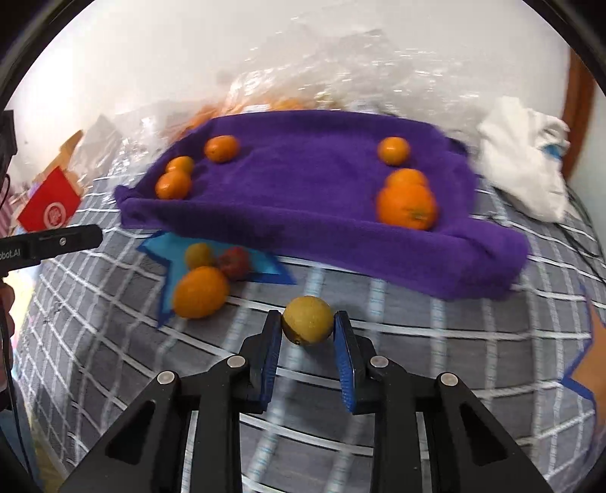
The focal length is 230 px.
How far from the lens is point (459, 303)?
13.2 centimetres

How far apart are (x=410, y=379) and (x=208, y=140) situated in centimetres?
36.2

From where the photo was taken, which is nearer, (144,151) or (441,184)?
(441,184)

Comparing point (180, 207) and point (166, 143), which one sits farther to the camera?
point (166, 143)

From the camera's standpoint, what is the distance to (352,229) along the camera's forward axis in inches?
5.38

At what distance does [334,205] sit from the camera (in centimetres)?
19.4

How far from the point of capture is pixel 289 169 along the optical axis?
0.768ft

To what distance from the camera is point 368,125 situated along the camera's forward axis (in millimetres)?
252

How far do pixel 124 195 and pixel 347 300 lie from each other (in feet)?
0.819

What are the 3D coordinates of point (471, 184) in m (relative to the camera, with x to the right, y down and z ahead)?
(0.145, -0.065, 0.162)

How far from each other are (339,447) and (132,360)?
0.496 ft

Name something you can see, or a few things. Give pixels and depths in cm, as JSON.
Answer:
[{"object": "purple towel", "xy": [303, 190], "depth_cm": 21.1}]

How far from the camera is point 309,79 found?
0.307 m

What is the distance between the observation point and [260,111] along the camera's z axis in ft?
1.023

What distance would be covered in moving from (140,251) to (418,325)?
0.252 m

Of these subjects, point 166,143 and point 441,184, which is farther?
point 166,143

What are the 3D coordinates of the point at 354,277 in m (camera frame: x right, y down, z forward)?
(0.032, 0.013, 0.156)

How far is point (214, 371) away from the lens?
0.225ft
